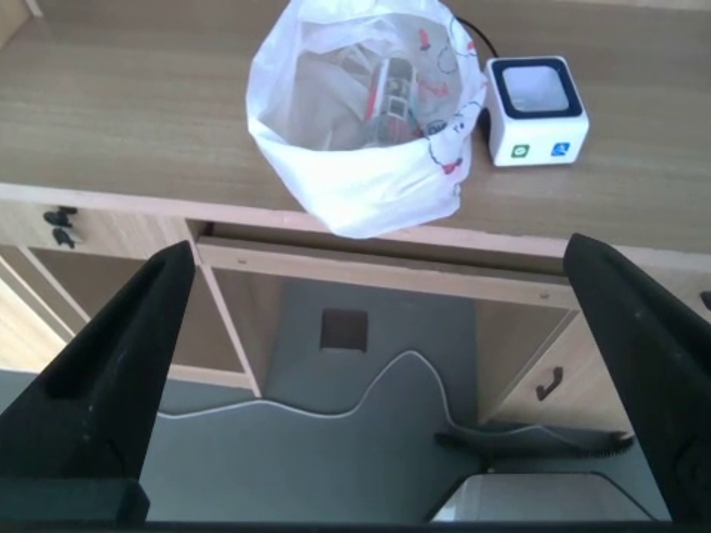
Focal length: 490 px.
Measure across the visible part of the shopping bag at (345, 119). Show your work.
Real size ≈ 20.6 cm
Opposite edges: (248, 119), (476, 119)
Apparent size = 476 - 248 = 228 px
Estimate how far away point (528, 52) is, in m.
0.639
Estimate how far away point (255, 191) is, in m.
0.496
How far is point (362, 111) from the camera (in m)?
0.546
